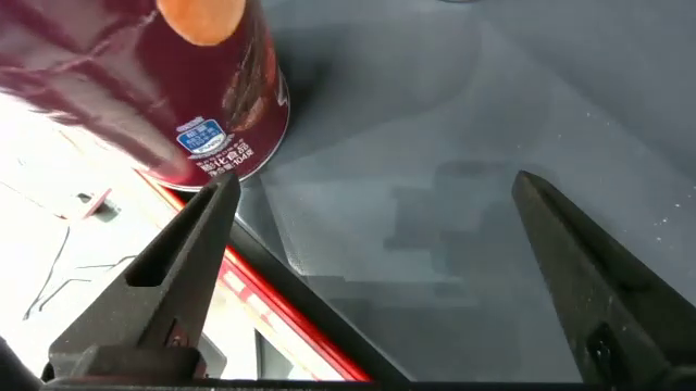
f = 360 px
Query: How far back from the lens is the spot at pixel x=307, y=104? Reply in plain English.
Result: The spot at pixel x=307, y=104 appears at a camera distance of 14.8 centimeters.
Query: Is the spot at pixel x=467, y=269 nearer the camera than the spot at pixel x=558, y=209, or is it the reverse? Reply in plain English.
Result: Looking at the spot at pixel x=467, y=269 and the spot at pixel x=558, y=209, the camera sits closer to the spot at pixel x=558, y=209.
Query: So how far is the spot at pixel x=25, y=333 from the spot at pixel x=558, y=209? Reply in plain English.
Result: The real-world distance between the spot at pixel x=25, y=333 and the spot at pixel x=558, y=209 is approximately 136.2 centimeters.
Query: How much distance separates the camera from the spot at pixel x=494, y=301? Reply in plain English.
Result: The distance from the camera to the spot at pixel x=494, y=301 is 13.1 centimeters.
Query: Depth of the spot at pixel x=25, y=333 from the viewer? Reply in plain English.
Result: Looking through the camera, the spot at pixel x=25, y=333 is about 99.7 centimeters away.
Query: Along the viewing direction, how far away is the spot at pixel x=619, y=19? Reply in plain English.
Result: Relative to the camera, the spot at pixel x=619, y=19 sits at a depth of 15.7 centimeters.
Query: What's the range from the camera to the spot at pixel x=541, y=30? Reply in plain English.
Result: The depth at the spot at pixel x=541, y=30 is 15.4 centimeters.
